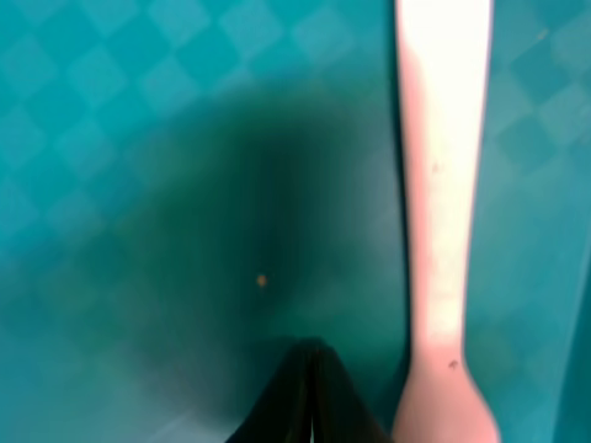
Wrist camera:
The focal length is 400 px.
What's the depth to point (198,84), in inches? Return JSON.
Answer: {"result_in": 4}
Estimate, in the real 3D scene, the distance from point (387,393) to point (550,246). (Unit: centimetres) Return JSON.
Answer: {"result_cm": 5}
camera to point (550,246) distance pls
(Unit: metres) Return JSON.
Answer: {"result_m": 0.09}
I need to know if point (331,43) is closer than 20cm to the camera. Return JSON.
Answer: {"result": true}
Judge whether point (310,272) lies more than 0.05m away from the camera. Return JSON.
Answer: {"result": true}
